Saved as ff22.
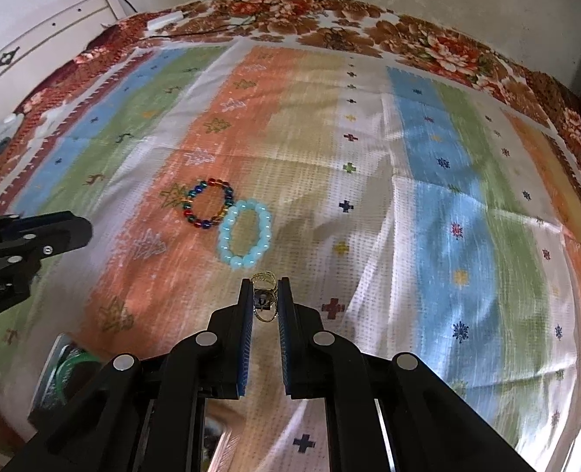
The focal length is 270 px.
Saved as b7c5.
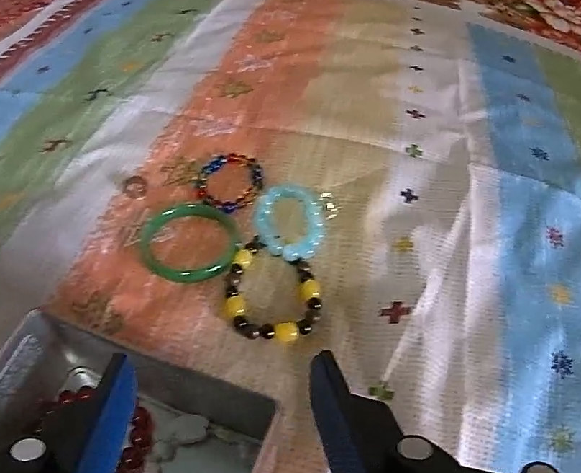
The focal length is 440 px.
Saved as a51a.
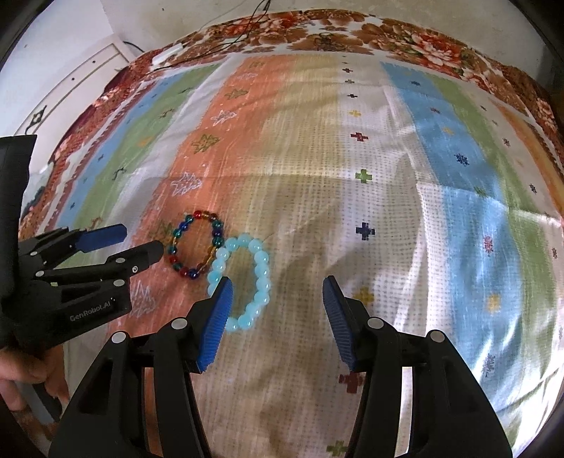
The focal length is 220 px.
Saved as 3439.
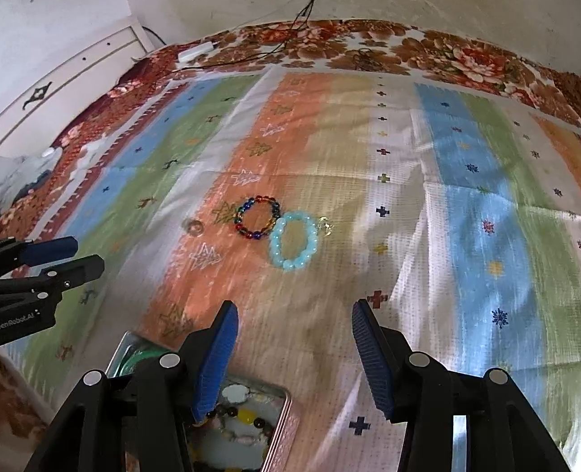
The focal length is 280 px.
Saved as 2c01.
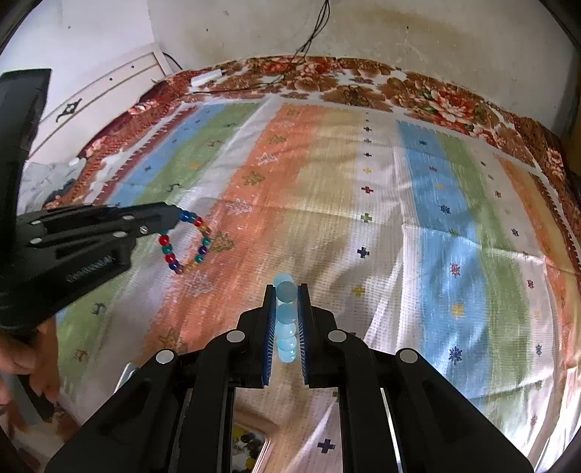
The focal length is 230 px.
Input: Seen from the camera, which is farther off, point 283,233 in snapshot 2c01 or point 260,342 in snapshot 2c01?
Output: point 283,233 in snapshot 2c01
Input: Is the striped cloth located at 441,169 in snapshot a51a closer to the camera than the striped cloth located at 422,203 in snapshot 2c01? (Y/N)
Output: Y
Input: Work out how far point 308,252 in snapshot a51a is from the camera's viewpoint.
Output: about 6.6 in
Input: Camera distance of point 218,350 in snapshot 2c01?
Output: about 2.7 in
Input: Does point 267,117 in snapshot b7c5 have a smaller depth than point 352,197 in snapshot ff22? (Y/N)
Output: N
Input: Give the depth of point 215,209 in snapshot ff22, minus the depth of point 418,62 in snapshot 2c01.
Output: -12.4 in
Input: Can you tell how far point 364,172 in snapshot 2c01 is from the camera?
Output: about 14.9 in
